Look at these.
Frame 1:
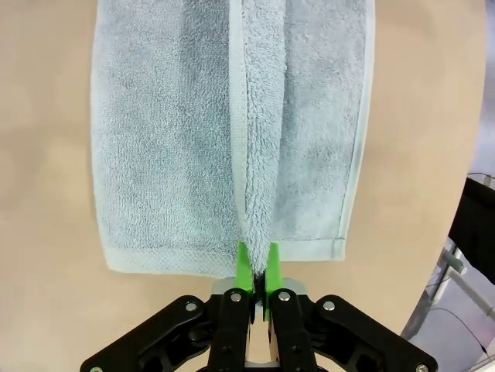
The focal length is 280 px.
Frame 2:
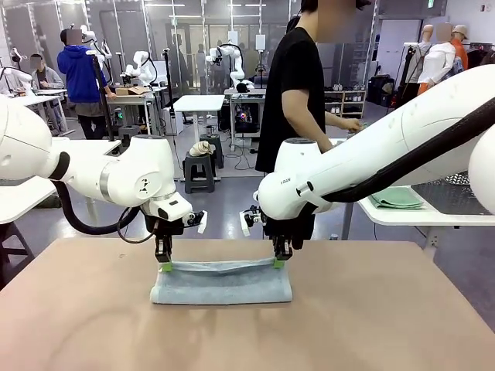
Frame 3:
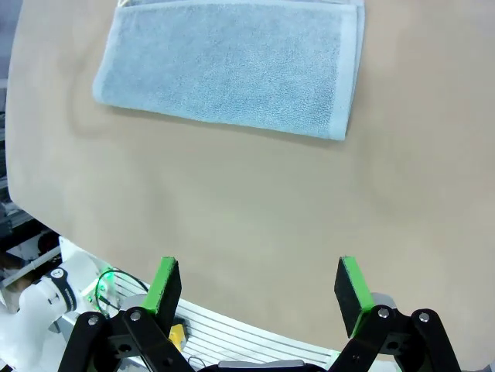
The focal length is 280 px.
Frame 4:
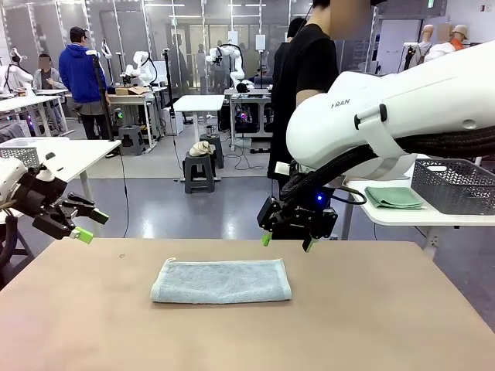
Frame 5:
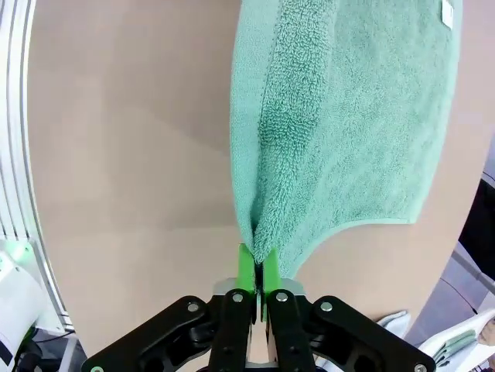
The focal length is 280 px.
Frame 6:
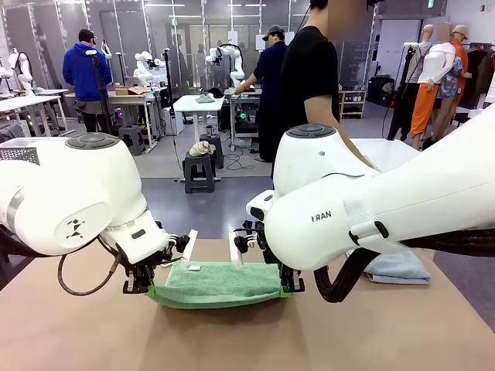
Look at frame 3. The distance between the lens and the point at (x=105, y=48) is three hundred sixty-five millimetres.
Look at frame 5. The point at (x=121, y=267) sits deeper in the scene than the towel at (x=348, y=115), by thirty-nine millimetres.
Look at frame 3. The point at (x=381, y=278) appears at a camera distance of three hundred thirty-six millimetres.
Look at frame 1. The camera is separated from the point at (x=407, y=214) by two hundred five millimetres.
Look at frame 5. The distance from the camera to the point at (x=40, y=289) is four hundred seven millimetres.
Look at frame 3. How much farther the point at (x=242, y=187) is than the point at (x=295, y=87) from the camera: fifty-five millimetres.
